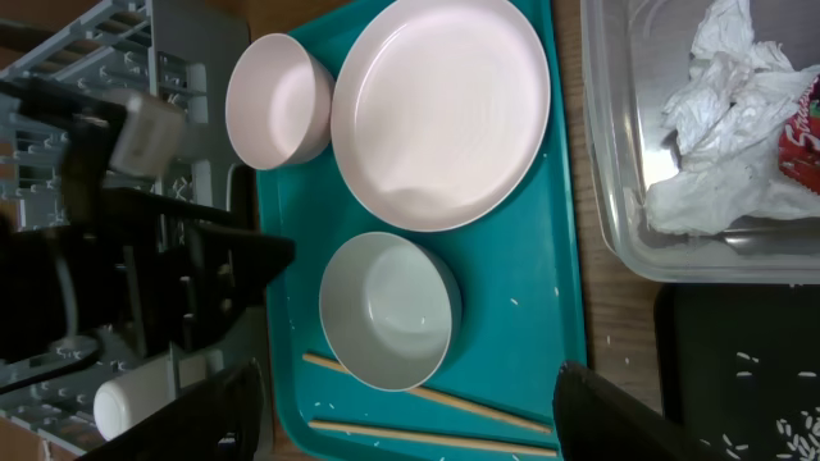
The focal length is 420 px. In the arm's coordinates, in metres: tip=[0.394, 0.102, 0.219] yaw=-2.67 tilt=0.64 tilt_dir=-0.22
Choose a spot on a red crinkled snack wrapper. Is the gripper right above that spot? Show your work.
Red crinkled snack wrapper: pixel (798, 160)
Spot straight below the gripper: (566, 270)
Error right in the image ≈ 0.106 m
Error up in the image ≈ 0.064 m
Image right, in the arm's axes = (cos(yaw), sin(yaw)) = (cos(-2.67), sin(-2.67)) = (-0.891, -0.454)
Image up, in the arm's axes = (-sin(yaw), cos(yaw)) = (0.454, -0.891)
Move = error right · image right + error up · image up = 0.106 · (-0.891, -0.454) + 0.064 · (0.454, -0.891) = (-0.065, -0.105) m
New position = tip + move = (0.394, 0.102) + (-0.065, -0.105) = (0.329, -0.003) m
Distance to move = √((-0.065)² + (-0.105)²) = 0.123 m
Lined up (within 0.02 m)? 0.123 ≥ 0.02, so no
